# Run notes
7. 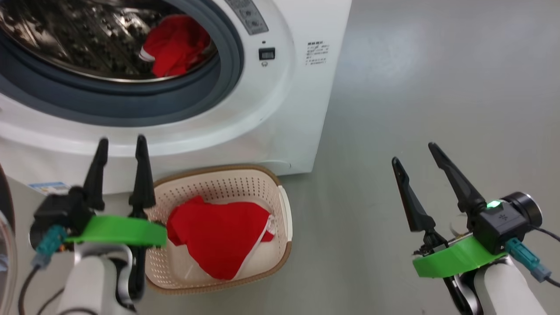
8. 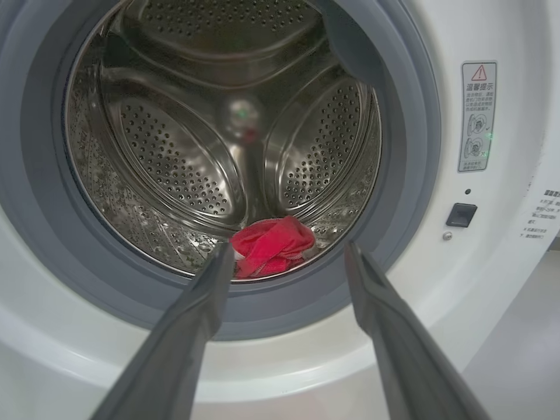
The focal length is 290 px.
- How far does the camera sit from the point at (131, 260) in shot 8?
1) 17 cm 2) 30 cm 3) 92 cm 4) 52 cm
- 2
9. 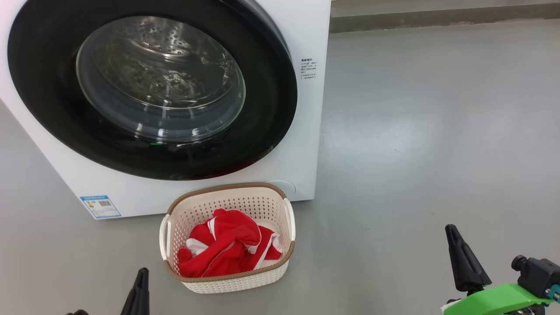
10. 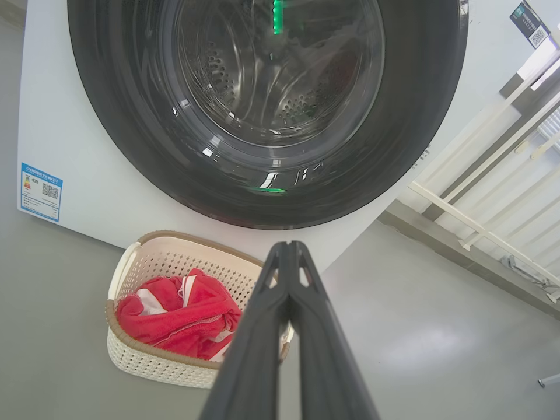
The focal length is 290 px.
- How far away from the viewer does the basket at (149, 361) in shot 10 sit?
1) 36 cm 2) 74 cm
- 1
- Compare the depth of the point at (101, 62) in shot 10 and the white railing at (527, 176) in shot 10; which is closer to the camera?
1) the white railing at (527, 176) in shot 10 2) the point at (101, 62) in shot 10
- 2
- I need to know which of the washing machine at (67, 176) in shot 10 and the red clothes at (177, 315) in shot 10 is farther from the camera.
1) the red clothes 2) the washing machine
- 2
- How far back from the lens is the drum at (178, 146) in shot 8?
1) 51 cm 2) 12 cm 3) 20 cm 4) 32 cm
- 1
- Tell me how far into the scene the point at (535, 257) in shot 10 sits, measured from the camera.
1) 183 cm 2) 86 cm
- 1
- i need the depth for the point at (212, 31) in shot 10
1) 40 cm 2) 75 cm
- 1
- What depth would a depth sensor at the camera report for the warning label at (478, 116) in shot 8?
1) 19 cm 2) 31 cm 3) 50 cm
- 1
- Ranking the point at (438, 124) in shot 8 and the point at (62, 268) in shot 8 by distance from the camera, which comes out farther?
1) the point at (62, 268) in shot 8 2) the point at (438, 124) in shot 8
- 1
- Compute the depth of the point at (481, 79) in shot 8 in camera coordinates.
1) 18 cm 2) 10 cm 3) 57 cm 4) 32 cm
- 1
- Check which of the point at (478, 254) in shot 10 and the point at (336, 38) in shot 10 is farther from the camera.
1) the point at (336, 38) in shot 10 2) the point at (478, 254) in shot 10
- 2
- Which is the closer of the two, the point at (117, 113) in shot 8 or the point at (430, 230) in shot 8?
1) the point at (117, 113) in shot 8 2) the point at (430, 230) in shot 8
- 2
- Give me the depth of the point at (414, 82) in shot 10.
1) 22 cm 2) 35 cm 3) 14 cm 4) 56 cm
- 2
